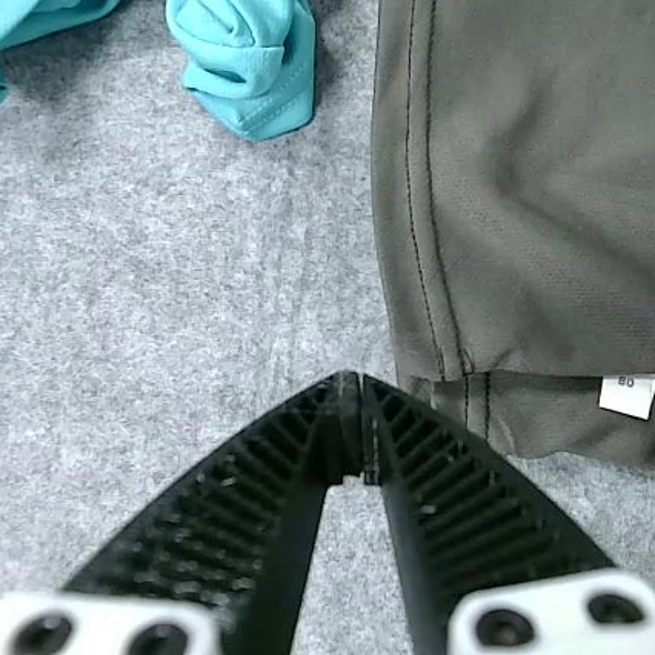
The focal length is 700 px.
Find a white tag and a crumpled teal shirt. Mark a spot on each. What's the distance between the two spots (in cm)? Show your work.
White tag: at (628, 395), depth ≈ 21.2 cm
Crumpled teal shirt: at (228, 22), depth ≈ 19.9 cm
Gap in the image plane ≈ 16.0 cm
Depth gap = 21.2 - 19.9 = 1.3 cm
Total distance = sqrt(gap in the image plane^2 + depth gap^2) = sqrt(16.0^2 + 1.3^2) = 16.1 cm
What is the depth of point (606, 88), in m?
0.217
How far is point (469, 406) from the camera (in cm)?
21.7
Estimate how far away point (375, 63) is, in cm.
23.3
